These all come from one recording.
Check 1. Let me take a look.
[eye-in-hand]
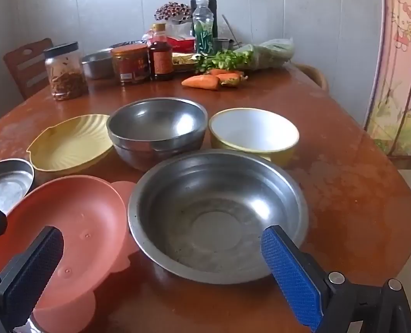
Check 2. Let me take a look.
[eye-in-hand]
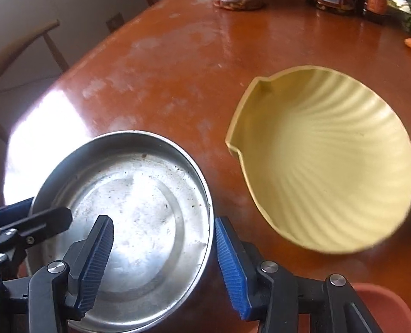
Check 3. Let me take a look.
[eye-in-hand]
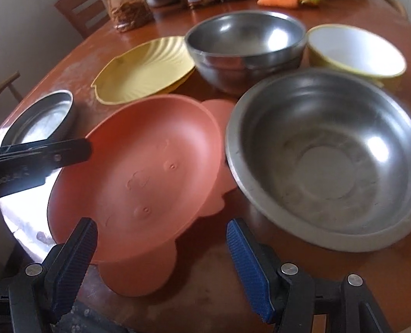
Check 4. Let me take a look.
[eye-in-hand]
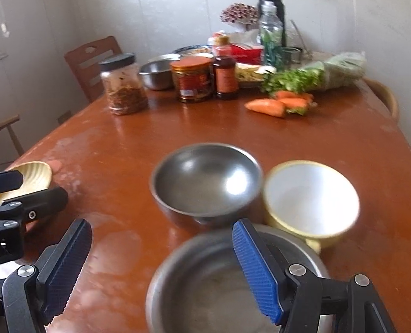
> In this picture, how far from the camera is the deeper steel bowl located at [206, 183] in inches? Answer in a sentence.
The photo places the deeper steel bowl located at [206, 183] at a depth of 11.3 in.
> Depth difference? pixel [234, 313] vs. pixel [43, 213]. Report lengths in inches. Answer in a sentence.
From the viewpoint, pixel [234, 313] is farther than pixel [43, 213] by approximately 2.6 in.
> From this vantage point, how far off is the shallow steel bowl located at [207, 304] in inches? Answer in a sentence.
The distance between the camera and the shallow steel bowl located at [207, 304] comes out to 7.8 in.
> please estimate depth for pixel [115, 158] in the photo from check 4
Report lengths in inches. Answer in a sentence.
In camera coordinates, pixel [115, 158] in the photo from check 4 has a depth of 16.0 in.
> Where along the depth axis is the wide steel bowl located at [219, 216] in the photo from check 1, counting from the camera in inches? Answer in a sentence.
The camera sees the wide steel bowl located at [219, 216] in the photo from check 1 at a depth of 9.1 in.
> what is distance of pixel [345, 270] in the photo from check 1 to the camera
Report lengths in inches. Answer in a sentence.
Pixel [345, 270] in the photo from check 1 lies at roughly 7.2 in from the camera.
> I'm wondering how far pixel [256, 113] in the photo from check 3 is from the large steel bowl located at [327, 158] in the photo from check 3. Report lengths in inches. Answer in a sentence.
The straight-line distance between the large steel bowl located at [327, 158] in the photo from check 3 and pixel [256, 113] in the photo from check 3 is 2.7 in.
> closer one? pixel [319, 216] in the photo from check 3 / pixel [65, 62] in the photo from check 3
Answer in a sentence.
Out of pixel [319, 216] in the photo from check 3 and pixel [65, 62] in the photo from check 3, closest to the camera is pixel [319, 216] in the photo from check 3.
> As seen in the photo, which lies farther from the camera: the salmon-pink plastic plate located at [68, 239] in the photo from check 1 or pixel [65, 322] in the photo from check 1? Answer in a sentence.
Of the pair the salmon-pink plastic plate located at [68, 239] in the photo from check 1 and pixel [65, 322] in the photo from check 1, the one farther out is the salmon-pink plastic plate located at [68, 239] in the photo from check 1.
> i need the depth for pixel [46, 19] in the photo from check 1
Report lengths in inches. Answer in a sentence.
The distance between the camera and pixel [46, 19] in the photo from check 1 comes out to 40.5 in.
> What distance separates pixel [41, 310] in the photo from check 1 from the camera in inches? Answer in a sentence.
The distance from the camera to pixel [41, 310] in the photo from check 1 is 5.1 in.
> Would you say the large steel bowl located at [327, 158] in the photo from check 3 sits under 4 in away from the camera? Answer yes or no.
no
